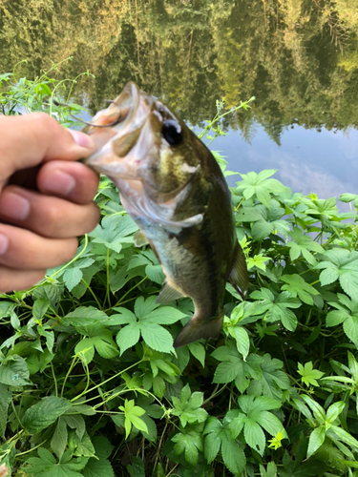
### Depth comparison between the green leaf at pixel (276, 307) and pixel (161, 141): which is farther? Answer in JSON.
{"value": "green leaf at pixel (276, 307)"}

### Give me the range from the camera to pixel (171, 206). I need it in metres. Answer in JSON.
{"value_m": 0.246}

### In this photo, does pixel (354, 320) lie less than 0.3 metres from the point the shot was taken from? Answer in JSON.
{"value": false}

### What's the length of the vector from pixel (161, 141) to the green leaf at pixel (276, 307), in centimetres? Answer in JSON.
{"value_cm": 28.0}

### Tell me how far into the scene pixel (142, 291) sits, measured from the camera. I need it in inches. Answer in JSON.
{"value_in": 17.7}

